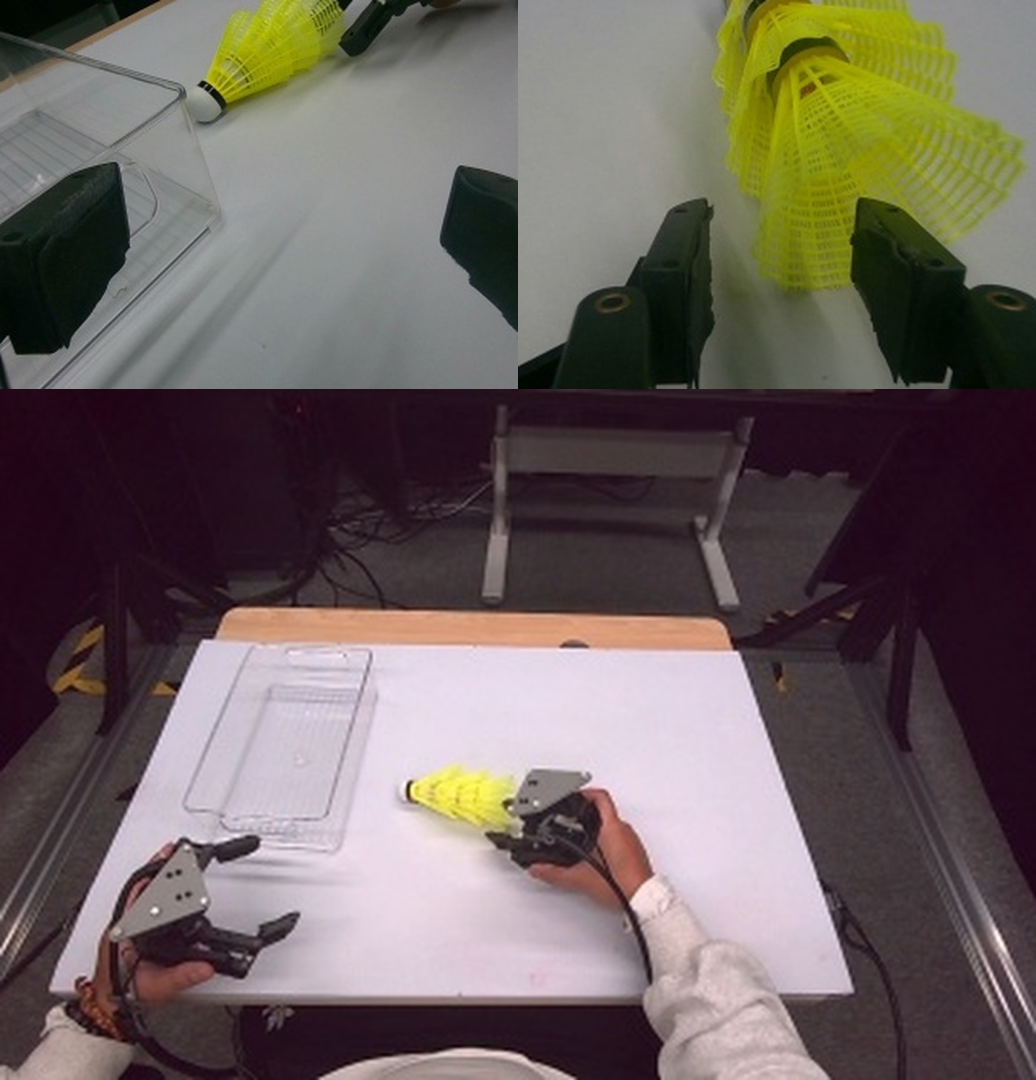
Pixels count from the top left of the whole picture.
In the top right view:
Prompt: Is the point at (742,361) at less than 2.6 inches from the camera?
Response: no

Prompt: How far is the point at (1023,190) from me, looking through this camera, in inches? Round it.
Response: approximately 7 inches

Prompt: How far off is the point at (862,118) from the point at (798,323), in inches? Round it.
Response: approximately 2 inches

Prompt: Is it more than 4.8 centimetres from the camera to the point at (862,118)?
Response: yes

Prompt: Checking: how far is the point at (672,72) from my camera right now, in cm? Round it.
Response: approximately 16 centimetres

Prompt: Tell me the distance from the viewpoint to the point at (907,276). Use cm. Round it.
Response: approximately 7 centimetres

